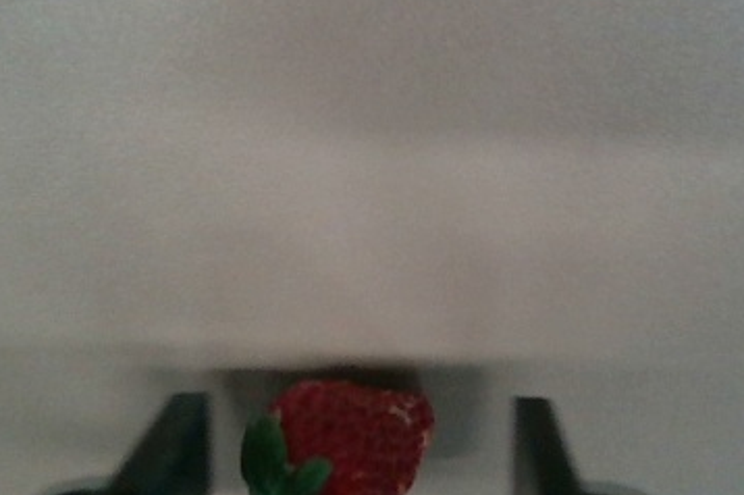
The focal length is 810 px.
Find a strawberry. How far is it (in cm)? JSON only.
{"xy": [333, 456], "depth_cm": 14.0}
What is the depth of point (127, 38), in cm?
13.9
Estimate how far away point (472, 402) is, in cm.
16.4
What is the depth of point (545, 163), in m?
0.149
